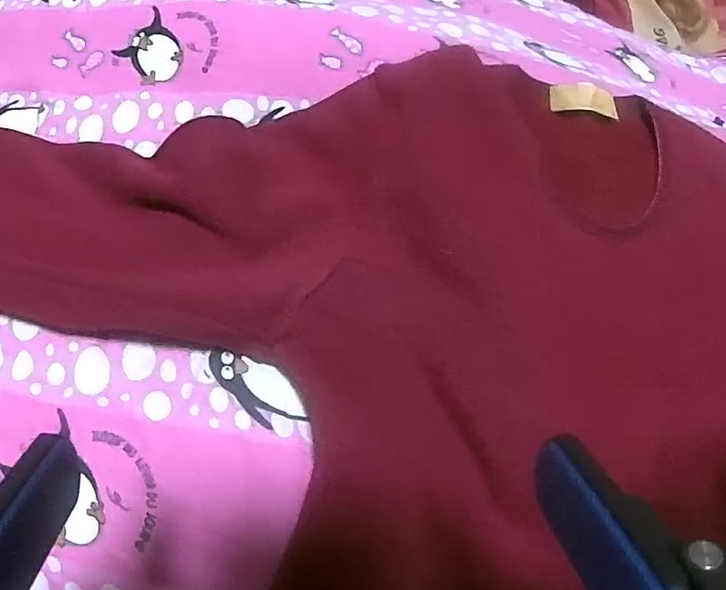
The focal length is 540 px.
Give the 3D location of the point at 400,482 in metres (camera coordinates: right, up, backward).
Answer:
(0.016, -0.073, -0.201)

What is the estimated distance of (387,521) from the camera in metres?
0.192

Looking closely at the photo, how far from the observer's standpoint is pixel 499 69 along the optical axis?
297 millimetres

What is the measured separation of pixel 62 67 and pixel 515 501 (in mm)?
375

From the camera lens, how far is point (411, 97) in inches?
10.67

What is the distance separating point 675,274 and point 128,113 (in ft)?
1.121

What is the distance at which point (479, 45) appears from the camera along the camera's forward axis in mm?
334

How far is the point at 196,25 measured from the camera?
1.010 ft

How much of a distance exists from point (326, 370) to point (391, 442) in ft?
0.130

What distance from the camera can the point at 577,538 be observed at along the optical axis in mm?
89

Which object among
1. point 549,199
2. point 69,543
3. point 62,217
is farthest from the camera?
point 549,199

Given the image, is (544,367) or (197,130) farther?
(197,130)

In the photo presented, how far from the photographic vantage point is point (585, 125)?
29.9 cm

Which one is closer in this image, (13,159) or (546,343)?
(546,343)

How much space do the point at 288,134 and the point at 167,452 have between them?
0.183 m

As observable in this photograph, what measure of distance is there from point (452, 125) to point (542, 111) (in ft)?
0.250

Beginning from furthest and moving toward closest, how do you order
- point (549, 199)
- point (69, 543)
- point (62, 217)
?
point (549, 199), point (62, 217), point (69, 543)

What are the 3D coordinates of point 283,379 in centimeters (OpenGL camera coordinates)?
(-3.5, -3.7, -23.4)

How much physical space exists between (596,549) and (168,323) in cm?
20.2

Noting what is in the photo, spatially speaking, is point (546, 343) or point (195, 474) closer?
point (195, 474)

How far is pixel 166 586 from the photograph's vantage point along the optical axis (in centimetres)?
17.3

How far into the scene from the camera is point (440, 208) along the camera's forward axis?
0.852ft

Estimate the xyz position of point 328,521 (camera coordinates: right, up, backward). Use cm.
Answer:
(-1.1, -8.5, -19.0)
